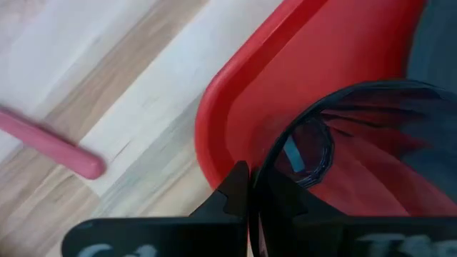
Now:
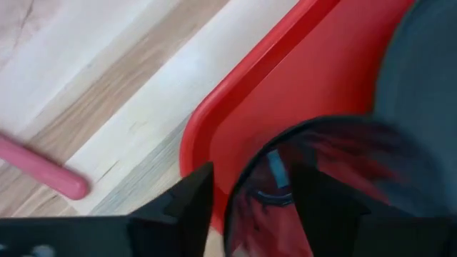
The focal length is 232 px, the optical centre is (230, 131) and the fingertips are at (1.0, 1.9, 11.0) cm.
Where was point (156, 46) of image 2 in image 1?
[166, 17]
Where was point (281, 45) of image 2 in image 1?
[294, 18]
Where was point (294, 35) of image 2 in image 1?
[311, 4]
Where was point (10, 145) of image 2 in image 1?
[22, 125]
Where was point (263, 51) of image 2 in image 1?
[274, 26]
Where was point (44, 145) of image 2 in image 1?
[58, 124]
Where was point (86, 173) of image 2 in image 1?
[101, 152]
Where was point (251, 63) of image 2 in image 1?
[261, 40]
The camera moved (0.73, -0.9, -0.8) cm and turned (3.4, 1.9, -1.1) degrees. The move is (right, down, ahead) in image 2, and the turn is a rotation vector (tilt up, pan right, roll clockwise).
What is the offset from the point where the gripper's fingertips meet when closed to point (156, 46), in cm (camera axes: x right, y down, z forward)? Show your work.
In image 1: (166, 17)
Lens distortion: small
With the camera's turn undone = (166, 17) rotated by (-3.4, -1.9, 1.1) degrees = (162, 31)
Shift in y = 31 − 46 = -15 px
Pixels from centre = 31 − 131 = -100 px
Depth = (focal length × move down − pixels from centre × move ahead) ÷ shift = (232 × (-0.9) − (-100) × (-0.8)) ÷ (-15) = (-208.8 − 80) ÷ (-15) = -288.8 ÷ (-15) = 19.3 cm
Right of the camera = (x − centre x) × depth ÷ focal length = (156 − 230) × 19.3 ÷ 232 = -6.2 cm
Down from the camera = (y − centre y) × depth ÷ focal length = (46 − 131) × 19.3 ÷ 232 = -7.1 cm
From the fingertips = (right, down, depth) − fingertips = (-6.2, -7.1, 19.3) − (1.0, 1.9, 11.0) = (-7.2, -9.0, 8.3) cm
Between the fingers? no
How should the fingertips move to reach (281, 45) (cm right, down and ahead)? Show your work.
In image 1: (294, 18)
Lens distortion: small
With the camera's turn undone = (294, 18) rotated by (-3.4, -1.9, 1.1) degrees = (286, 37)
Shift in y = 37 − 45 = -8 px, too small to triangulate
Depth ≈ 18.5 cm
Right of the camera = (x − centre x) × depth ÷ focal length = (281 − 230) × 18.5 ÷ 232 = 4.1 cm
Down from the camera = (y − centre y) × depth ÷ focal length = (45 − 131) × 18.5 ÷ 232 = -6.9 cm
From the fingertips = (right, down, depth) − fingertips = (4.1, -6.9, 18.5) − (1.0, 1.9, 11.0) = (3.1, -8.8, 7.5) cm
Between the fingers? no
